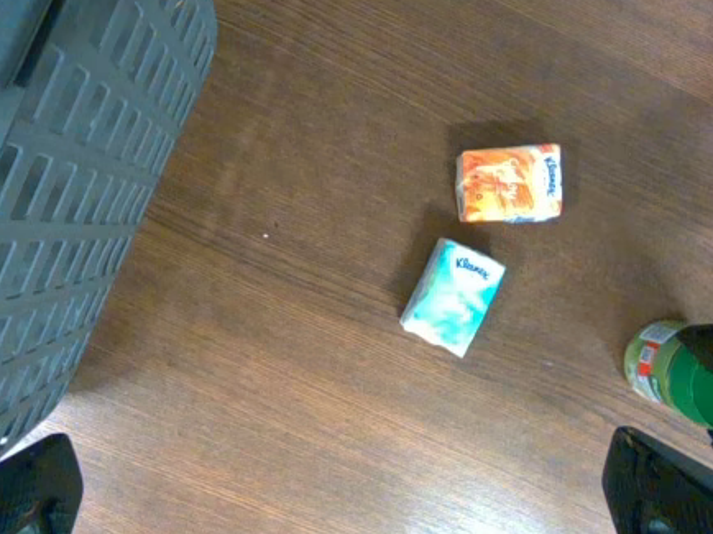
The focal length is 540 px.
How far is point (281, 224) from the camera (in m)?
0.418
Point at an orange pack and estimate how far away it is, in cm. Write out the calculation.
Location: (511, 178)
Edges: (456, 188), (560, 182)
Size in the image = √((560 - 456)² + (188 - 182)²) = 104 px
True size ≈ 7.6 cm
Depth = focal length × true size / size in the image = 540 × 7.6 / 104 = 39.5 cm
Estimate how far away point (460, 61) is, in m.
0.419
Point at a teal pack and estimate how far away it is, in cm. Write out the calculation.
Location: (452, 298)
Edges: (430, 340), (475, 252)
Size in the image = √((475 - 430)² + (340 - 252)²) = 99 px
True size ≈ 7.3 cm
Depth = focal length × true size / size in the image = 540 × 7.3 / 99 = 39.8 cm
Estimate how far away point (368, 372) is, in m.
0.424
